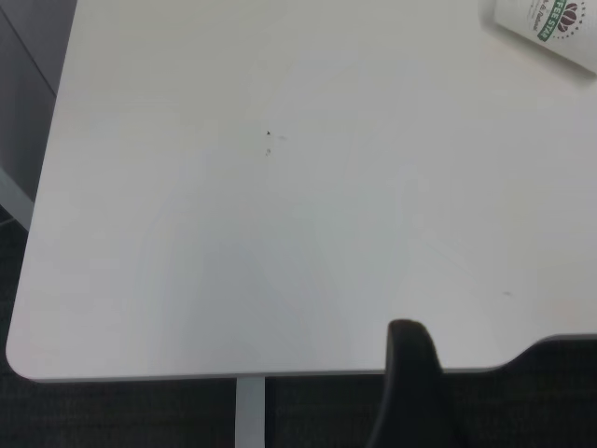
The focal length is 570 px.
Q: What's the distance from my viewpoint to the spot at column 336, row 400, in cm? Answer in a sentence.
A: The spot at column 336, row 400 appears at a camera distance of 132.5 cm.
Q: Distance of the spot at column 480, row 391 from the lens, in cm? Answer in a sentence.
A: The spot at column 480, row 391 sits 133.5 cm from the camera.
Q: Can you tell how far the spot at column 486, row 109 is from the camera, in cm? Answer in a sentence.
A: The estimated depth of the spot at column 486, row 109 from the camera is 58.0 cm.
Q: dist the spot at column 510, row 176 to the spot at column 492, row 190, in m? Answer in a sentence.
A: The spot at column 510, row 176 and the spot at column 492, row 190 are 0.024 m apart.
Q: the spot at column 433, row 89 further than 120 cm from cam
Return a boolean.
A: False
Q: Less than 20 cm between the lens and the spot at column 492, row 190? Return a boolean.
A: False
